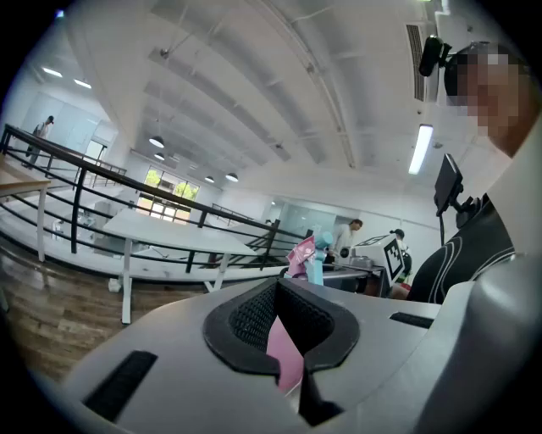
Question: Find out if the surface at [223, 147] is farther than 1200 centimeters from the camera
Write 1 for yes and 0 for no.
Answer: 0

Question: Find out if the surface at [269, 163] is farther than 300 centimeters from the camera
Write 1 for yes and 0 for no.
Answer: 1

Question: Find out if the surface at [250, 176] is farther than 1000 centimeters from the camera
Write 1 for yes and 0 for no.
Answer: 0

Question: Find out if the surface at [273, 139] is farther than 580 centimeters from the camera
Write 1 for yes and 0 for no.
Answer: 0

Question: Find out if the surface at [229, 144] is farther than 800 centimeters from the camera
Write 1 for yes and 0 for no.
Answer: 0

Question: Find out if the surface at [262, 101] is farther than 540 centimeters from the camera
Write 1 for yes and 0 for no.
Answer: 0

